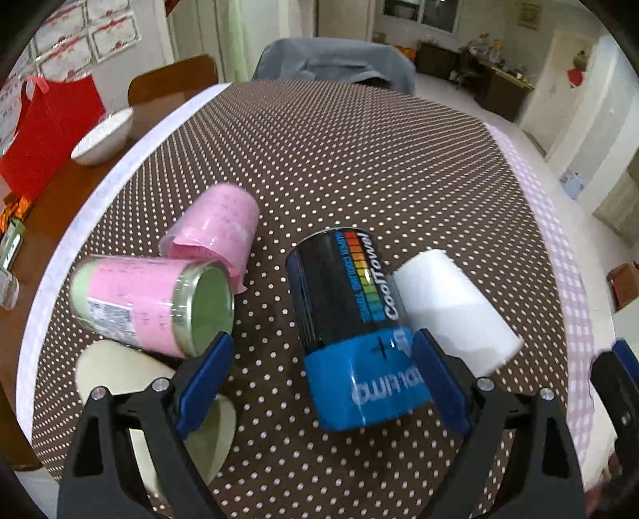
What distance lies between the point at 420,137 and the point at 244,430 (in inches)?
16.27

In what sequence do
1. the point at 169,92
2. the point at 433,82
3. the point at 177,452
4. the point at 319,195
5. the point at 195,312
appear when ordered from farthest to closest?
the point at 433,82, the point at 169,92, the point at 319,195, the point at 195,312, the point at 177,452

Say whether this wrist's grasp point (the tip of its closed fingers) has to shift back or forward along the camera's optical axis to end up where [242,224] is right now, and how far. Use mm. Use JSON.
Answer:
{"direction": "forward", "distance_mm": 42}

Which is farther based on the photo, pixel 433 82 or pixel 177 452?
pixel 433 82

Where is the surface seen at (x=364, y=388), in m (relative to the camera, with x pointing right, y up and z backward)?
(0.019, -0.055, -0.100)

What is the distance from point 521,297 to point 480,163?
22.5 centimetres

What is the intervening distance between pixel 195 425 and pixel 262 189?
226 mm

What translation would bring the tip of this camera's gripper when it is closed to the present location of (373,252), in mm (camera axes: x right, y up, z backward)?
(31, 44, -14)

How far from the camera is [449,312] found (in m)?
0.12

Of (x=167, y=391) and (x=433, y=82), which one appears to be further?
(x=433, y=82)

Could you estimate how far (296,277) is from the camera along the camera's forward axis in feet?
0.47

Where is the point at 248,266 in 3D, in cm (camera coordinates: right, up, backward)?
(-6.0, 0.1, -19.7)

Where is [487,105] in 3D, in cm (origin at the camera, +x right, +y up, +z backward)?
(231.7, 226.0, -226.8)

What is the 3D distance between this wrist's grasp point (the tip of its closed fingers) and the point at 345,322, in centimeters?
2.0

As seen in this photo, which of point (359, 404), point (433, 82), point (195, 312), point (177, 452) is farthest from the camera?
point (433, 82)

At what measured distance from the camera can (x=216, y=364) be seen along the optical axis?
0.09m

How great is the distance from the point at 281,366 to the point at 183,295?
0.08 metres

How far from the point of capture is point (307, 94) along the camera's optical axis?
389mm

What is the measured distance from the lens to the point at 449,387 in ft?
0.24

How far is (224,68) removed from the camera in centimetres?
149.6

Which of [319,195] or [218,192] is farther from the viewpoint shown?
[319,195]

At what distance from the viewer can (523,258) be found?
0.21 metres

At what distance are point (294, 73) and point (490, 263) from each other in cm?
71.1

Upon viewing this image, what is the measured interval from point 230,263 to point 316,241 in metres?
0.06

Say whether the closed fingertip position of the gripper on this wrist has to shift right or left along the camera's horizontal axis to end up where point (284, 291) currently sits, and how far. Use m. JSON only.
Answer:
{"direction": "left", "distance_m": 0.028}

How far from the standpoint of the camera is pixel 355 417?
9.6 cm

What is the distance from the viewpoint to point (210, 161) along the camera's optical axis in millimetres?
271
